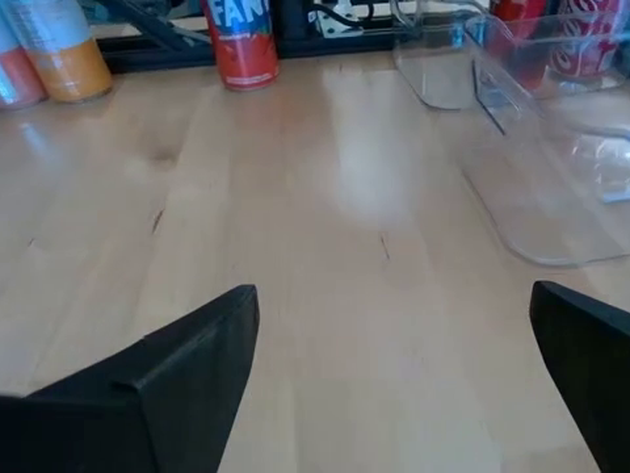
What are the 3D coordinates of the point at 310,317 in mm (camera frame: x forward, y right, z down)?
(259, -2, 49)

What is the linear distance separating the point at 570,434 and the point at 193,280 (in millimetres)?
234

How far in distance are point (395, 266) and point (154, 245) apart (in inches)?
6.83

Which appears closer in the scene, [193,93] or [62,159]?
[62,159]

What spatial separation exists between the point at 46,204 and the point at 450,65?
42.6 centimetres

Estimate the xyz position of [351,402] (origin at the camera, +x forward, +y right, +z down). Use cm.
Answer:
(21.8, 1.9, 8.6)

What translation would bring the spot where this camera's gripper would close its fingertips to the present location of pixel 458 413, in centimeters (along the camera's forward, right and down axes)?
(10.0, 5.1, 7.0)

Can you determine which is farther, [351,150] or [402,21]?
[402,21]

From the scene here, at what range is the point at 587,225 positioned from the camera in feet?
0.952

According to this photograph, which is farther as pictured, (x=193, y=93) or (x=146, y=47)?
(x=146, y=47)

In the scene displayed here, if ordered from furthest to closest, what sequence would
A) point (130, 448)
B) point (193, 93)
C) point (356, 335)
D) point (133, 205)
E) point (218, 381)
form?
point (193, 93), point (133, 205), point (356, 335), point (218, 381), point (130, 448)

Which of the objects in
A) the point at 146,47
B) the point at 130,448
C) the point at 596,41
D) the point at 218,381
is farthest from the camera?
the point at 146,47

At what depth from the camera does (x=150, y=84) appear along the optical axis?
0.523 m

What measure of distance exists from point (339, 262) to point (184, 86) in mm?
341

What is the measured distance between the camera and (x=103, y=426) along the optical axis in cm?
5.3

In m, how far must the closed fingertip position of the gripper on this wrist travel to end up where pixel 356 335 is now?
0.144

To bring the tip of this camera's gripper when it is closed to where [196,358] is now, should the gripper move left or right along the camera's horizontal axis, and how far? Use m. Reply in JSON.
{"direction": "left", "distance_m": 0.041}

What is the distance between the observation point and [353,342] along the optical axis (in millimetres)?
243

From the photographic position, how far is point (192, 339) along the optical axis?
76 mm

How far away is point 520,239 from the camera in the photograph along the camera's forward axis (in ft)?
0.939

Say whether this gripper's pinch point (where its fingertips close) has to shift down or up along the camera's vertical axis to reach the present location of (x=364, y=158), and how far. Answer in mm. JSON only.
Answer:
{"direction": "up", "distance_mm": 88}

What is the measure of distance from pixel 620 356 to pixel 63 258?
337mm

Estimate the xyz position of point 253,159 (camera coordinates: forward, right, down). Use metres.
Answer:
(0.387, -0.053, -0.068)

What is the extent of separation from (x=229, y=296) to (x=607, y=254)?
0.276m

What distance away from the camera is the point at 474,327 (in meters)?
0.241

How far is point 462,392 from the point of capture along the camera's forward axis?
0.215 meters

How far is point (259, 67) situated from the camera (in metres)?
0.472
